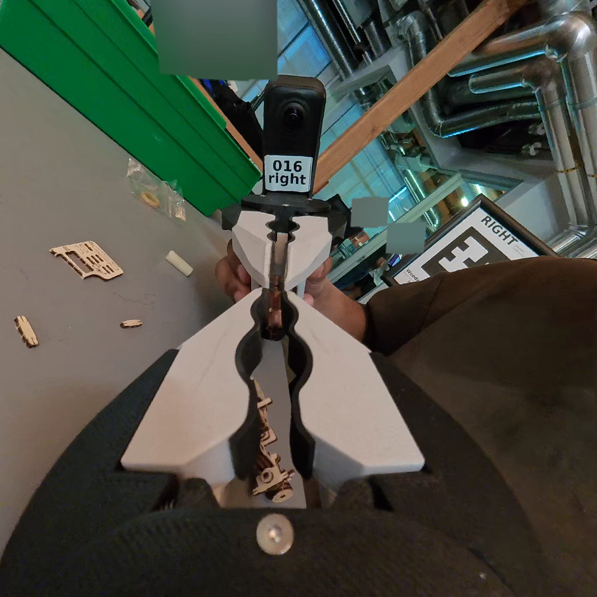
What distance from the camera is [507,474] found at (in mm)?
202

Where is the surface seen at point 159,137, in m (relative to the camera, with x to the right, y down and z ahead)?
(-0.167, -0.189, 0.375)

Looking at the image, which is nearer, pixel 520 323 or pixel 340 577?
pixel 340 577

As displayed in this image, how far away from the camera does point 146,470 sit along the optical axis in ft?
0.195

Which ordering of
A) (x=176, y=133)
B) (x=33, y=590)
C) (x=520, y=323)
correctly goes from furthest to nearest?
(x=176, y=133) > (x=520, y=323) > (x=33, y=590)

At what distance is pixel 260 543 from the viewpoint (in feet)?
0.153

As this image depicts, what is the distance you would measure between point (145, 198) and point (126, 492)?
1.079 ft

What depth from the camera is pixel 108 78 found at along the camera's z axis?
323 mm

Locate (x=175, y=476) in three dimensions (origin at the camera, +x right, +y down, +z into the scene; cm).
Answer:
(-2.5, 3.6, 5.9)

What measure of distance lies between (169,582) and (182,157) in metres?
0.439

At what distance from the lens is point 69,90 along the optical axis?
12.59 inches

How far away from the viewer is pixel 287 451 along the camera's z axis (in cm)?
23.8

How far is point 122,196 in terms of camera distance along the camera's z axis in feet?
0.954

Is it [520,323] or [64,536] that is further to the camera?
[520,323]

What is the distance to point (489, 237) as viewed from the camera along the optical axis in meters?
0.794

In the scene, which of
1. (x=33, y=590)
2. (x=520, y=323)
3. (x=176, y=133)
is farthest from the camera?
(x=176, y=133)

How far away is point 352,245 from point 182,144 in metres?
4.516

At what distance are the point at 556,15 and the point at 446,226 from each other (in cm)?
230.3

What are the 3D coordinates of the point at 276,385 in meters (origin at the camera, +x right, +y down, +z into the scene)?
(-0.022, 0.086, 0.300)

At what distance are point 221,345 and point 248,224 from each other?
0.118m

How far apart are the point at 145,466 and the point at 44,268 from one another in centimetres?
15.4

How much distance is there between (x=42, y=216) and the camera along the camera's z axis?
0.611 feet
